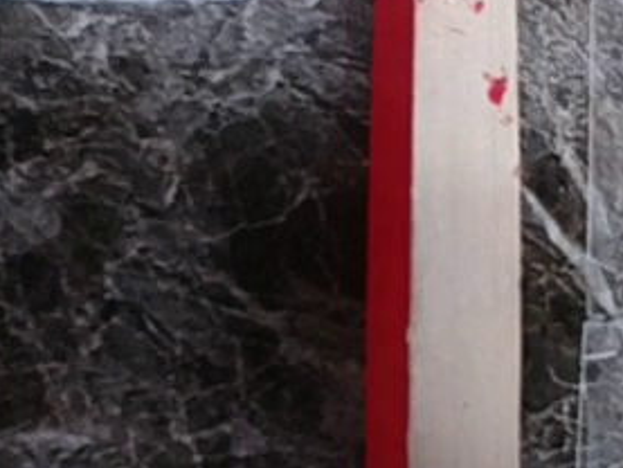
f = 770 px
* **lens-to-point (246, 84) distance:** 11.6 cm.
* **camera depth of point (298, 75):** 11.7 cm.
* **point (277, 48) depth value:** 11.7 cm.
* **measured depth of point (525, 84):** 12.5 cm.
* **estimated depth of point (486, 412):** 10.0 cm.
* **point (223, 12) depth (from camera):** 11.6 cm.
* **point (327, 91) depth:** 11.8 cm.
